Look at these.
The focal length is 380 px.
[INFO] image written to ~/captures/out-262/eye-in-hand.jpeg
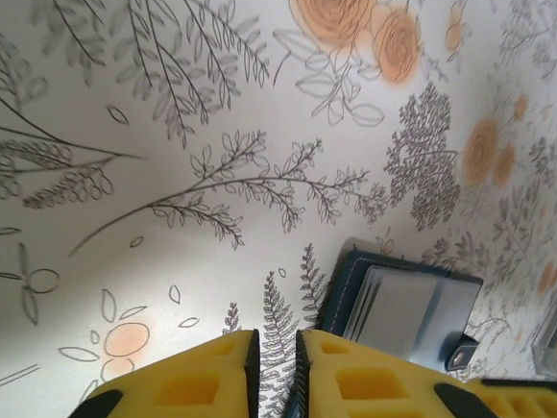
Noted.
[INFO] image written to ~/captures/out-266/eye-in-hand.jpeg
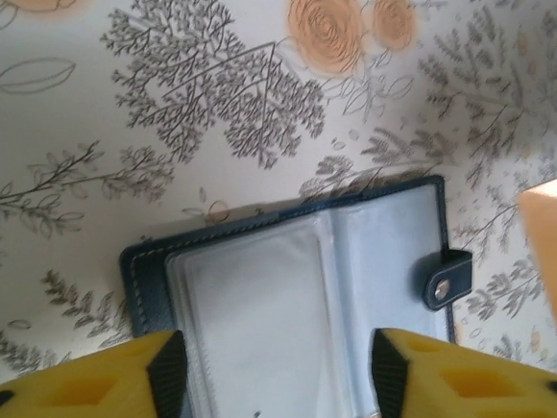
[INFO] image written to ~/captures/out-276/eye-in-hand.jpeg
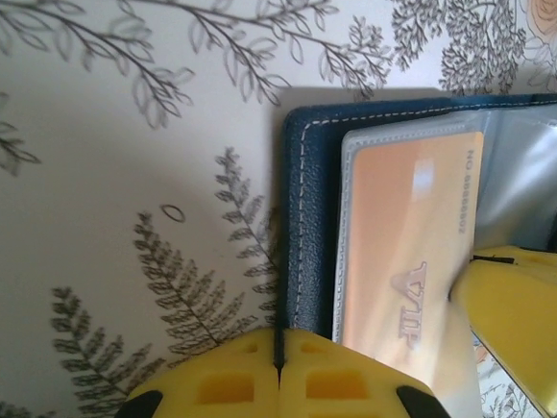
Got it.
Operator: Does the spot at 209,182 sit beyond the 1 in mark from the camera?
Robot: yes
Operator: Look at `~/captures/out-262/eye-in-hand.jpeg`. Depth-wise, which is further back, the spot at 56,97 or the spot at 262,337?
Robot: the spot at 262,337
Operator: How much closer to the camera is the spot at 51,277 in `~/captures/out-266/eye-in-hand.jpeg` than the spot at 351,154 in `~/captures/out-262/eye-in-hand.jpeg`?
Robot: 1.7 in
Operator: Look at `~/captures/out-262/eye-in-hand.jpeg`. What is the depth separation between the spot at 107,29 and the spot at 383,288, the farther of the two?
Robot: 3.4 in
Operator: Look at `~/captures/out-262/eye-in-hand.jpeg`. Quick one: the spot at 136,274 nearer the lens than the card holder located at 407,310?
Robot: yes
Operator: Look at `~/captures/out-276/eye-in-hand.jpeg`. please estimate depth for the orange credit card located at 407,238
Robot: 3.9 in
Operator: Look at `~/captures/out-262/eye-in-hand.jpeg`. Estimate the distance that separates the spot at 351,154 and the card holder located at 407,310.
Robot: 3.6 in
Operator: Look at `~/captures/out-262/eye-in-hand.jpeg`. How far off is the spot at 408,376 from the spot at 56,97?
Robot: 3.6 in
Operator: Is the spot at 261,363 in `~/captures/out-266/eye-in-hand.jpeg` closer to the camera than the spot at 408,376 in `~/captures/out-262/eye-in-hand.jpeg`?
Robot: no
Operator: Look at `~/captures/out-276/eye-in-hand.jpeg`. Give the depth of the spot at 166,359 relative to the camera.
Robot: 3.0 in
